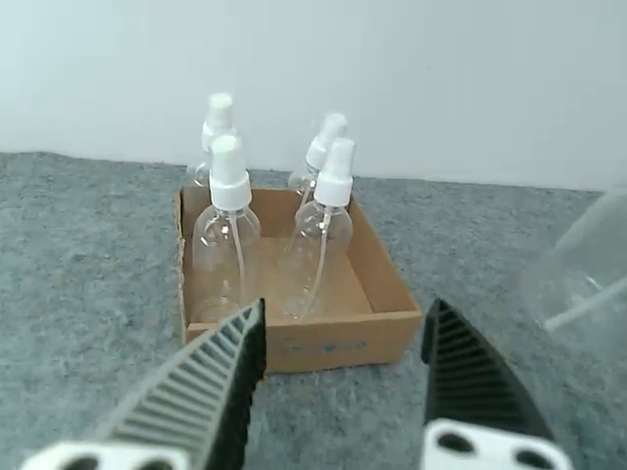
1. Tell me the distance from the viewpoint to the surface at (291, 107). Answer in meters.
0.50 meters
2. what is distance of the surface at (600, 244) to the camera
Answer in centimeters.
43 centimeters
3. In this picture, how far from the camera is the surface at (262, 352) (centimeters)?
12 centimeters
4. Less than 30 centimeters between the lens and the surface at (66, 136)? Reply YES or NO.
NO
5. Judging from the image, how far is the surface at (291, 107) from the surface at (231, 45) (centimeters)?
9 centimeters
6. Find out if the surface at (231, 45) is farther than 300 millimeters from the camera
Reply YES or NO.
YES
